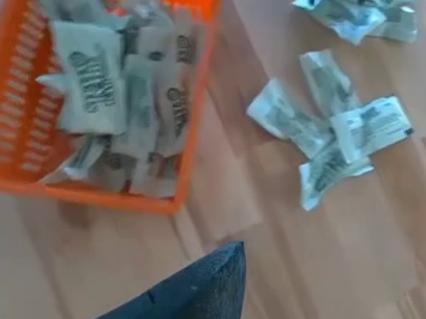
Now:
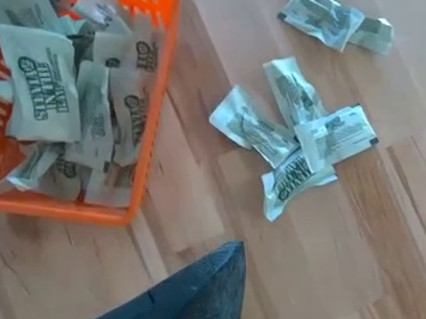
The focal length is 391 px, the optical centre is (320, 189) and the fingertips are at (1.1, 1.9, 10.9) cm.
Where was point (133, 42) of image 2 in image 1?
[175, 36]
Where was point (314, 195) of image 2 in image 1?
[350, 186]
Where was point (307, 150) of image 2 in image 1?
[343, 141]
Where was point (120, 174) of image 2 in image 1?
[163, 165]
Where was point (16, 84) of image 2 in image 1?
[68, 78]
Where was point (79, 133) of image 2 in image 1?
[125, 125]
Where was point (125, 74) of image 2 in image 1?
[167, 68]
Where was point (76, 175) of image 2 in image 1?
[121, 167]
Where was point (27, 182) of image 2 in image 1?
[78, 172]
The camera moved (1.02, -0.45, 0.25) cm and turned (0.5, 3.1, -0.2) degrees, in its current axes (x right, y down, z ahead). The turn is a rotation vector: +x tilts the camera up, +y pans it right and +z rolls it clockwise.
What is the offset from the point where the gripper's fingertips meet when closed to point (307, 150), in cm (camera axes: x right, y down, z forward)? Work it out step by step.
Match in image 1: (343, 141)
Lens distortion: small
Corrected for the turn = (343, 141) rotated by (-0.5, -3.1, 0.2) degrees = (322, 145)
Parallax in x = 322 - 307 = 15 px
Pixels from centre = 322 - 320 = 2 px
Depth = (focal length × move right - pixels from centre × move ahead) / parallax = (391 × 1.02 - 2 × 0.25) / 15 = (398.82 - 0.5) / 15 = 398.32 / 15 = 26.6 cm
Right of the camera = (x - centre x) × depth / focal length = (307 - 320) × 26.6 / 391 = -0.9 cm
Down from the camera = (y - centre y) × depth / focal length = (150 - 189) × 26.6 / 391 = -2.7 cm
From the fingertips = (right, down, depth) - fingertips = (-0.9, -2.7, 26.6) - (1.1, 1.9, 10.9) = (-2.0, -4.6, 15.7) cm
Is that point where the fingertips would close? no
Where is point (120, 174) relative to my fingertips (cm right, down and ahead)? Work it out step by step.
Match in image 1: (163, 165)
Lens distortion: small
Corrected for the turn = (163, 165) rotated by (-0.5, -3.1, 0.2) degrees = (138, 167)
Parallax in x = 138 - 120 = 18 px
Pixels from centre = 138 - 320 = -182 px
Depth = (focal length × move right - pixels from centre × move ahead) / parallax = (391 × 1.02 - (-182) × 0.25) / 18 = (398.82 - (-45.5)) / 18 = 444.32 / 18 = 24.7 cm
Right of the camera ≈ -12.8 cm
Down from the camera ≈ -1.0 cm
From the fingertips = (right, down, depth) - fingertips = (-12.8, -1.0, 24.7) - (1.1, 1.9, 10.9) = (-13.9, -2.9, 13.8) cm
Is that point where the fingertips would close? no
